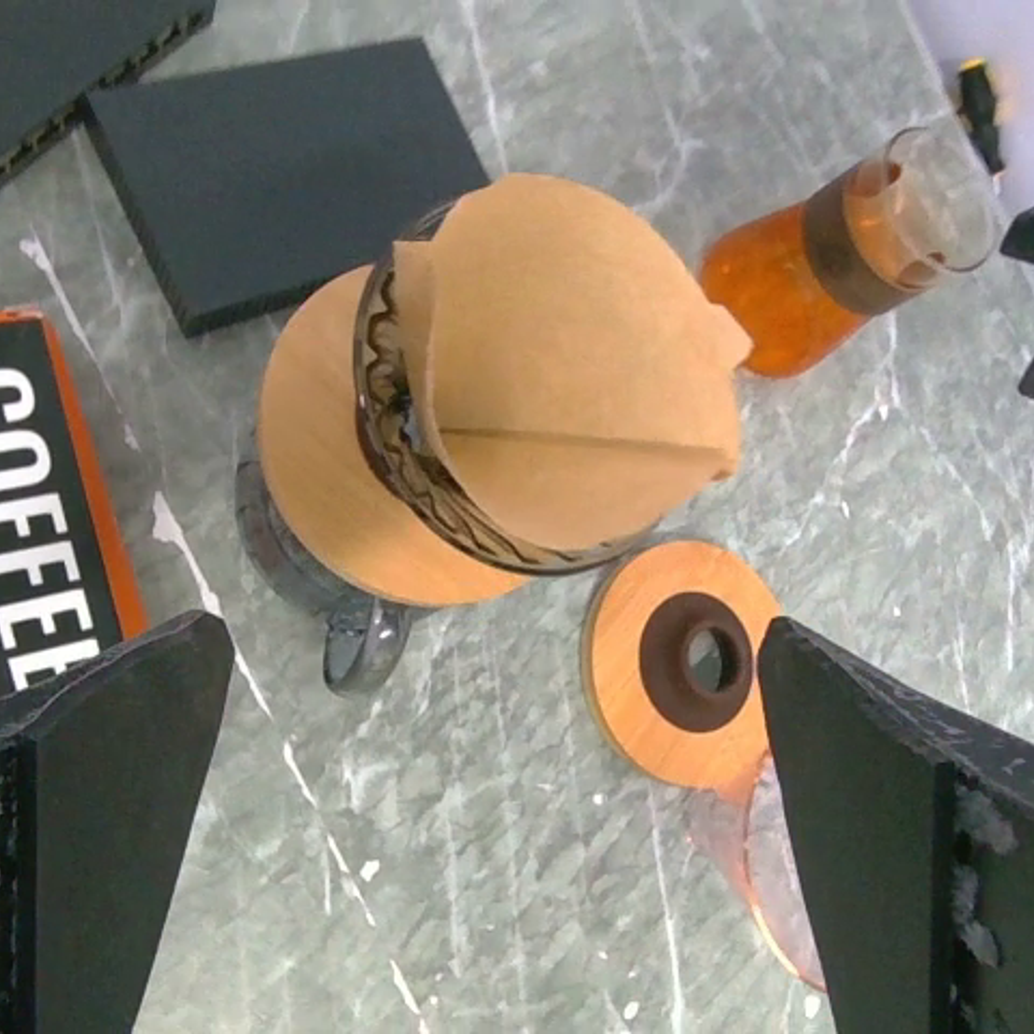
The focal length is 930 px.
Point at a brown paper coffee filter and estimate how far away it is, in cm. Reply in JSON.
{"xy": [584, 354], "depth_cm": 28.0}
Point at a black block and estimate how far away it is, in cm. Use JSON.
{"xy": [278, 162], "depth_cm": 39.5}
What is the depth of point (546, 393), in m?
0.29
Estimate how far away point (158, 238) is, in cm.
36.7
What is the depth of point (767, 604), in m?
0.48
